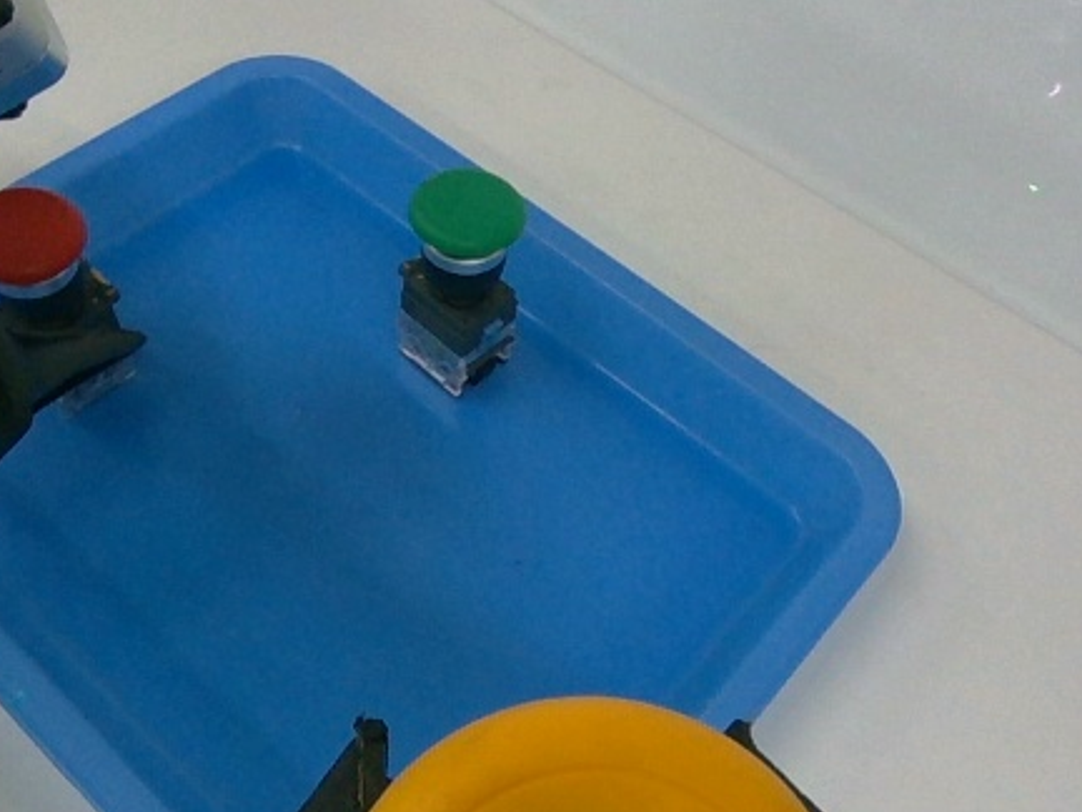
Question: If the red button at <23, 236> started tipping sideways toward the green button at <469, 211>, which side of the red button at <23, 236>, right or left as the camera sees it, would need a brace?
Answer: right

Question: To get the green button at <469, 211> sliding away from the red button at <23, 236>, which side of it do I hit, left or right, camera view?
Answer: left

